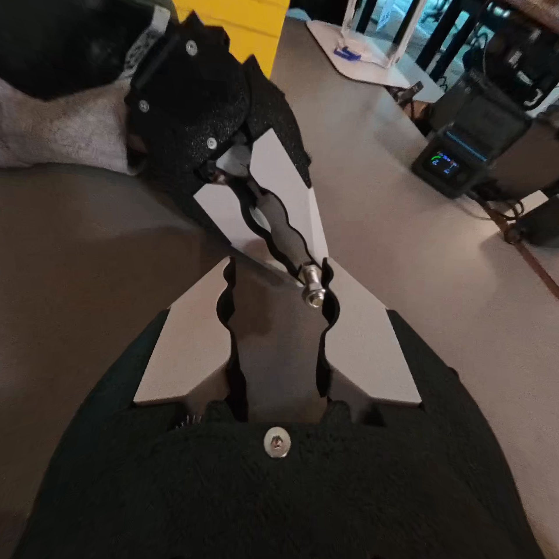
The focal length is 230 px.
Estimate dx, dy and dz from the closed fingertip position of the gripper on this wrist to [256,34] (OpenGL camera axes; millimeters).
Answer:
(-28, 286, -134)

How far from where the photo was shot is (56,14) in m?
0.058

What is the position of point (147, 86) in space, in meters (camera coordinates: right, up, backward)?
(-0.073, 0.106, -0.129)

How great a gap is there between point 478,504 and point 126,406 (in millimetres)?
79

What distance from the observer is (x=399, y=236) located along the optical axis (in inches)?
9.98

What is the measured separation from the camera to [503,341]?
0.719 feet

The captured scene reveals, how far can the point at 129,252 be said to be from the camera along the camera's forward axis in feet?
0.567

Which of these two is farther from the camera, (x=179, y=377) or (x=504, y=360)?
(x=504, y=360)

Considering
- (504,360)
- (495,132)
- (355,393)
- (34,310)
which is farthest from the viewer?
(495,132)

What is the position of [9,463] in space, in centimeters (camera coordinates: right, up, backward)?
(-12.7, -8.6, -11.0)

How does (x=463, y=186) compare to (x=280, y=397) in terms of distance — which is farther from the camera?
(x=463, y=186)

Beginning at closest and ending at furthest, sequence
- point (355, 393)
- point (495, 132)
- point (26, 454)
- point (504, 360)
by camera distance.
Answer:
point (355, 393), point (26, 454), point (504, 360), point (495, 132)

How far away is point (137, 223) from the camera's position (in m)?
0.185

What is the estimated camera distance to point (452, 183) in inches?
11.68

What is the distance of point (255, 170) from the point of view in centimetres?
14.5

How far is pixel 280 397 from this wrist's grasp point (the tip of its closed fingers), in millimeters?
89

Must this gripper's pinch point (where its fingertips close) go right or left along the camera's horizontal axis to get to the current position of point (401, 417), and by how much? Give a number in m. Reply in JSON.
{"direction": "right", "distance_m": 0.031}

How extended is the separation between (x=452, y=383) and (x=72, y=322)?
0.628 feet

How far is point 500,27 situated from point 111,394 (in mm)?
2190

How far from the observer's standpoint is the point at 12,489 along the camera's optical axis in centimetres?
10.6

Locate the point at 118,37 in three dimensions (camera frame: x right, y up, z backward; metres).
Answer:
(-0.052, 0.078, -0.075)

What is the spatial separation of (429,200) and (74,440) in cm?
36.9

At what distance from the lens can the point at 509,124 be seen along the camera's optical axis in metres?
0.274

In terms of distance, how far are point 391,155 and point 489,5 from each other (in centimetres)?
200.6

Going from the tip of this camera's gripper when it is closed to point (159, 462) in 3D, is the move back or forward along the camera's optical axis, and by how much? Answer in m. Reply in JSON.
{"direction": "back", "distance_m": 0.106}

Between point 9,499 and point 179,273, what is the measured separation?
0.434 feet

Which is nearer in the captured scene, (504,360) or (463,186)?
(504,360)
